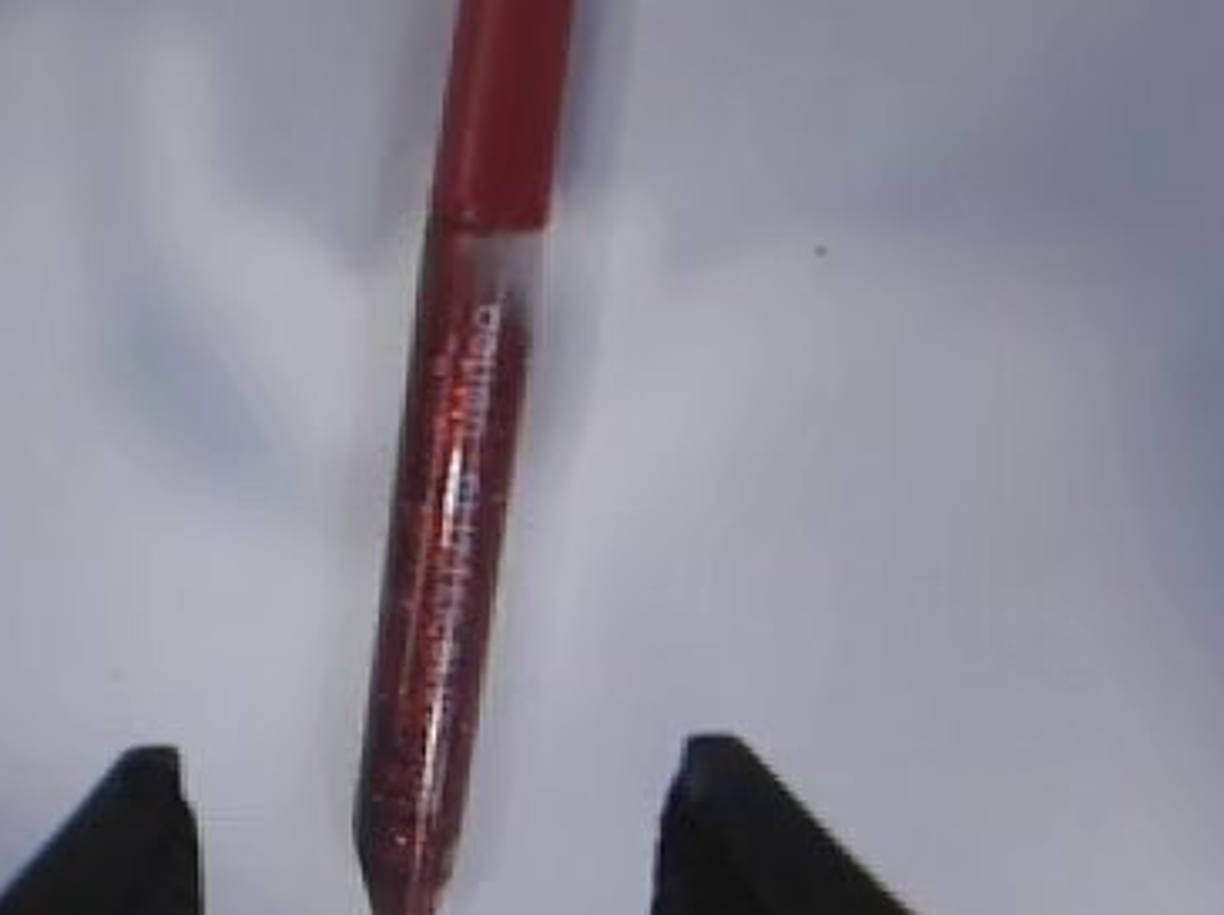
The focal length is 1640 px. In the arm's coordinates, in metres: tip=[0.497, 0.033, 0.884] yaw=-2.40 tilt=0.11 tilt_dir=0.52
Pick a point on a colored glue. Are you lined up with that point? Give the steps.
Colored glue: pixel (461, 474)
Where the gripper would land: (478, 398)
Error right in the picture ≈ -0.002 m
Error up in the picture ≈ -0.010 m
Picture right, in the arm's axes = (cos(yaw), sin(yaw)) = (cos(-2.40), sin(-2.40)) = (-0.737, -0.675)
Picture up, in the arm's axes = (-sin(yaw), cos(yaw)) = (0.675, -0.737)
Move = error right × picture right + error up × picture up = -0.002 × (-0.737, -0.675) + (-0.010) × (0.675, -0.737) = (-0.005, 0.009) m
New position = tip + move = (0.497, 0.033) + (-0.005, 0.009) = (0.492, 0.042) m
Distance to move = √((-0.005)² + 0.009²) = 0.010 m
Lined up (within 0.02 m)? 0.010 < 0.02, so yes
